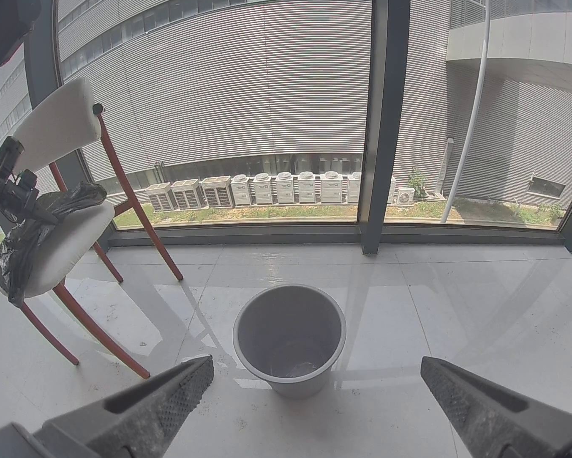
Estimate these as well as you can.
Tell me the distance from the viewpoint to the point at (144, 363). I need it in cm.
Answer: 57.2 centimeters.
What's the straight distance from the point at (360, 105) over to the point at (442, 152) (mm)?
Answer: 397 millimeters.
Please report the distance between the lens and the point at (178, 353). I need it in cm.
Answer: 59.8 centimeters.
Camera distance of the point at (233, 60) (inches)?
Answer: 27.2 inches.
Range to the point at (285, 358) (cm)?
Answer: 52.6 centimeters.
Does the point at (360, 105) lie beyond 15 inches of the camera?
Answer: Yes.
